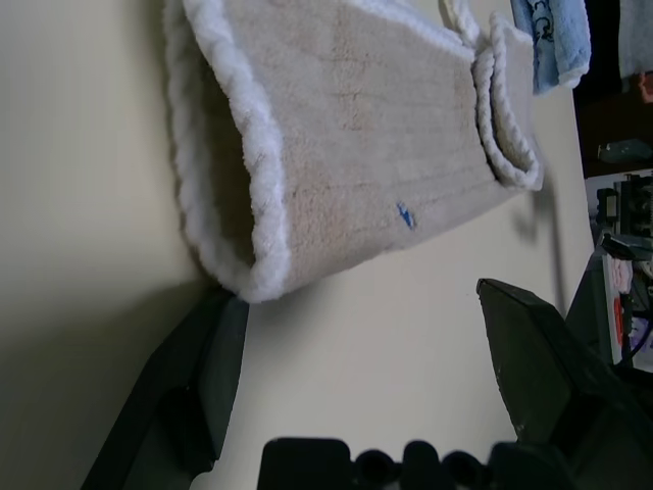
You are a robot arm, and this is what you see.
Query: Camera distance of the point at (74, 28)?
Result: about 0.099 m
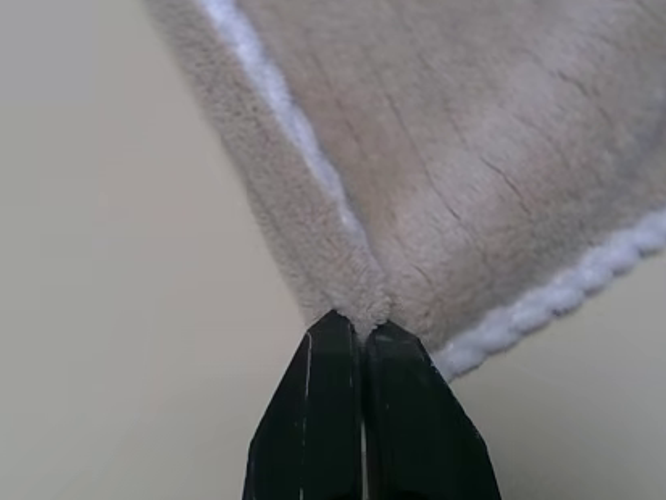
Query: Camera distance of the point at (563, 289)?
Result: about 0.147 m
